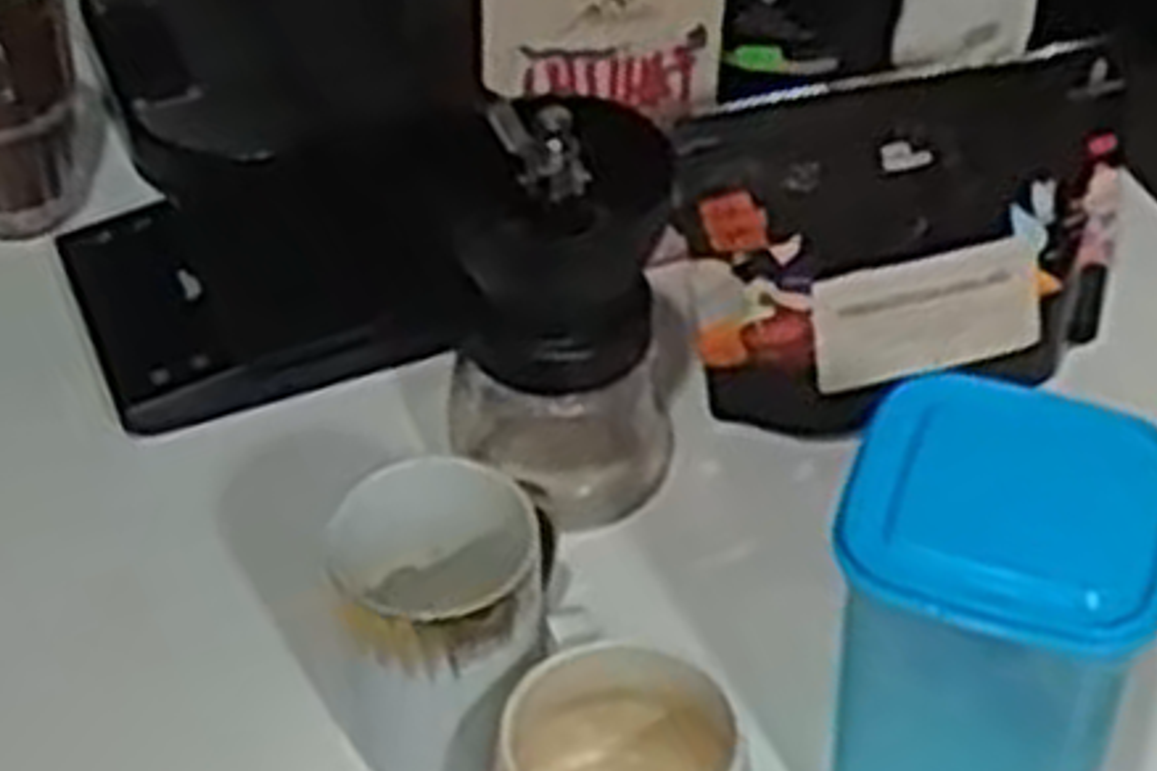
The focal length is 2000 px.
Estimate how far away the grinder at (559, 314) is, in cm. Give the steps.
Edge pixels: (567, 95), (565, 533)
Actual size ≈ 17.0 cm
Apparent size = √((567 - 565)² + (533 - 95)²) = 438 px
Depth = focal length · actual size / apparent size = 2000 · 17.0 / 438 = 77.6 cm
